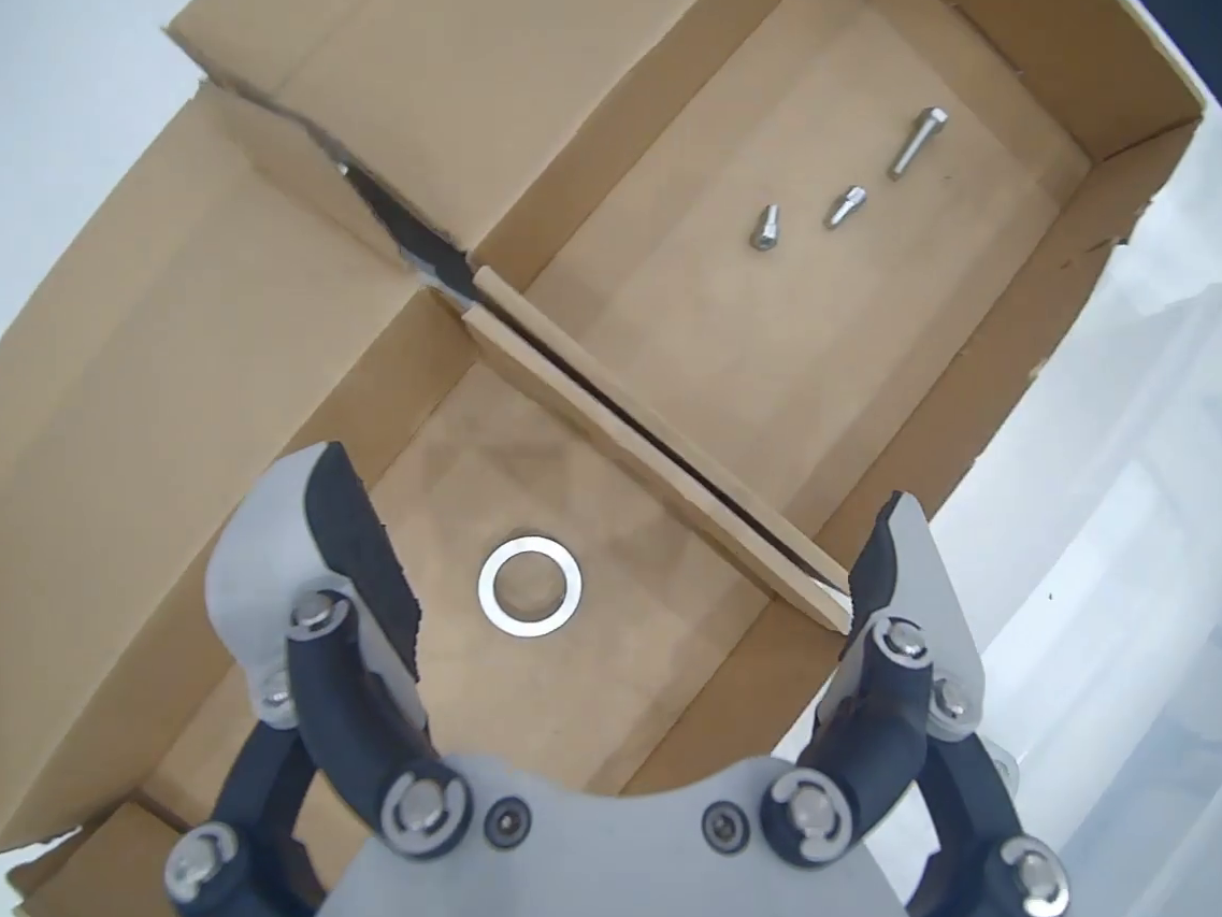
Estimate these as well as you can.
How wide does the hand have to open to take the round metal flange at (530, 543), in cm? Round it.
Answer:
About 5 cm.
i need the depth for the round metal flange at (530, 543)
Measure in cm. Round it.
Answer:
About 25 cm.
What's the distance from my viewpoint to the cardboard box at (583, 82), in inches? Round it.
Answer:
About 8 in.
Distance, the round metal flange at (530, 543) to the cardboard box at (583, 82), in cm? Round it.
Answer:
About 20 cm.
